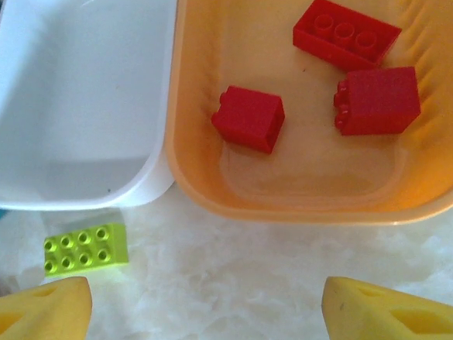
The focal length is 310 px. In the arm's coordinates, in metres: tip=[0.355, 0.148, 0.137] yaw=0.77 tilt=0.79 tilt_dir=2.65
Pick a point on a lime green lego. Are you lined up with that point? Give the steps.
Lime green lego: pixel (94, 248)
Going straight down, the gripper lands at: (261, 279)
Error right in the image ~ -0.121 m
Error up in the image ~ 0.023 m
Image right, in the arm's axes = (cos(yaw), sin(yaw)) = (cos(0.77), sin(0.77)) = (0.718, 0.696)
Image up, in the arm's axes = (-sin(yaw), cos(yaw)) = (-0.696, 0.718)
Move = error right * image right + error up * image up = -0.121 * (0.718, 0.696) + 0.023 * (-0.696, 0.718) = (-0.103, -0.068) m
Target = tip + move = (0.355, 0.148) + (-0.103, -0.068) = (0.252, 0.080) m
Distance to move = sqrt((-0.103)**2 + (-0.068)**2) = 0.123 m
Lined up (within 0.02 m)? 0.123 >= 0.02, so no
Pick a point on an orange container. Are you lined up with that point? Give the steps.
Orange container: pixel (321, 176)
Going straight down, the gripper lands at: (261, 279)
Error right in the image ~ 0.047 m
Error up in the image ~ 0.069 m
Image right, in the arm's axes = (cos(yaw), sin(yaw)) = (cos(0.77), sin(0.77)) = (0.718, 0.696)
Image up, in the arm's axes = (-sin(yaw), cos(yaw)) = (-0.696, 0.718)
Move = error right * image right + error up * image up = 0.047 * (0.718, 0.696) + 0.069 * (-0.696, 0.718) = (-0.014, 0.082) m
Target = tip + move = (0.355, 0.148) + (-0.014, 0.082) = (0.341, 0.230) m
Distance to move = sqrt((-0.014)**2 + 0.082**2) = 0.083 m
Lined up (within 0.02 m)? 0.083 >= 0.02, so no
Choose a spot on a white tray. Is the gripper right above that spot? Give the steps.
White tray: pixel (70, 124)
Going straight down, the gripper lands at: (261, 279)
Error right in the image ~ -0.170 m
Error up in the image ~ 0.140 m
Image right, in the arm's axes = (cos(yaw), sin(yaw)) = (cos(0.77), sin(0.77)) = (0.718, 0.696)
Image up, in the arm's axes = (-sin(yaw), cos(yaw)) = (-0.696, 0.718)
Move = error right * image right + error up * image up = -0.170 * (0.718, 0.696) + 0.140 * (-0.696, 0.718) = (-0.220, -0.018) m
Target = tip + move = (0.355, 0.148) + (-0.220, -0.018) = (0.135, 0.130) m
Distance to move = sqrt((-0.220)**2 + (-0.018)**2) = 0.221 m
Lined up (within 0.02 m)? 0.221 >= 0.02, so no
